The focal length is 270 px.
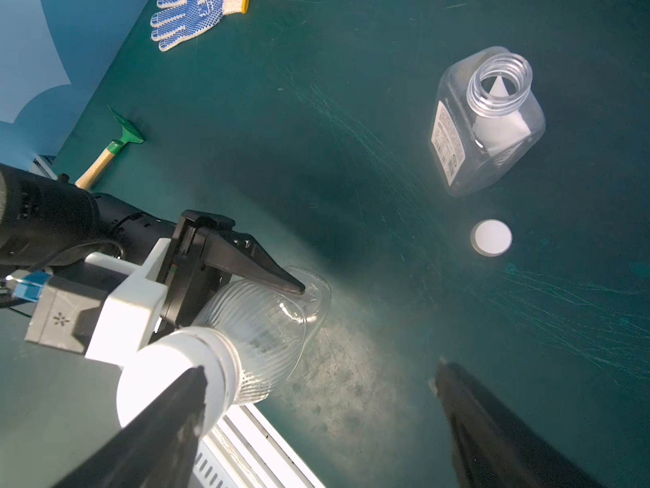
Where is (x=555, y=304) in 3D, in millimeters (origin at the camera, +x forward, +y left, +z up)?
(309, -251, -61)

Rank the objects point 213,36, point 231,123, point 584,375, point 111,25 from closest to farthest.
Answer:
point 584,375 → point 231,123 → point 213,36 → point 111,25

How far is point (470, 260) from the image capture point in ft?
1.100

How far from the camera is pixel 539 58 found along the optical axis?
1.098 ft

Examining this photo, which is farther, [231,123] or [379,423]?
[231,123]

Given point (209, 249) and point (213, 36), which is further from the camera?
point (213, 36)

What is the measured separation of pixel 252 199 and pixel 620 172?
455 millimetres

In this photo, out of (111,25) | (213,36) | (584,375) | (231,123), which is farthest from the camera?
(111,25)

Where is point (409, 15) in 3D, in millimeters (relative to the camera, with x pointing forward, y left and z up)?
(385, -123, 311)

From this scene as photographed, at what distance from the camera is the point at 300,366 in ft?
1.244

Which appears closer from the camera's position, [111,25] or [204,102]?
[204,102]

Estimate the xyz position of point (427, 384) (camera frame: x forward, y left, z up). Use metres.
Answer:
(0.335, -0.121, -0.154)

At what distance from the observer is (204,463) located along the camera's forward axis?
1.324 feet

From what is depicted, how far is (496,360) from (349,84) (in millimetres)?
386

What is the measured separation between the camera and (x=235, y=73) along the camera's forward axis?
1.510ft

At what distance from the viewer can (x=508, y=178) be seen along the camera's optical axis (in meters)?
0.332

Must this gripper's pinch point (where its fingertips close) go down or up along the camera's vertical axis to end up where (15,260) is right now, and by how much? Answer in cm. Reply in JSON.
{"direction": "up", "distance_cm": 3.6}

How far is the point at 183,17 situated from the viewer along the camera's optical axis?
0.506 m

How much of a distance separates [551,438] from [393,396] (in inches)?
6.20

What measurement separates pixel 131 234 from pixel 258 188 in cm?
23.8

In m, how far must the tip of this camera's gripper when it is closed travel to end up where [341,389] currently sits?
0.294

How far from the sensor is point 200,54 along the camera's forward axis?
487 millimetres

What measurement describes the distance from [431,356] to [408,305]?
2.31 inches

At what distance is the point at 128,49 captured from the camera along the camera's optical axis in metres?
0.543

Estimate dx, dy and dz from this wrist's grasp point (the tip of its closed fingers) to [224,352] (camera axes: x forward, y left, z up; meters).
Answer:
(0.018, 0.045, 0.004)

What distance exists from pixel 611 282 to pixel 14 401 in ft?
3.110

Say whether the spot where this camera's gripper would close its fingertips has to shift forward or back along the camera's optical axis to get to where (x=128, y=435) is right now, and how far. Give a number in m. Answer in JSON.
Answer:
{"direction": "back", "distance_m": 0.033}
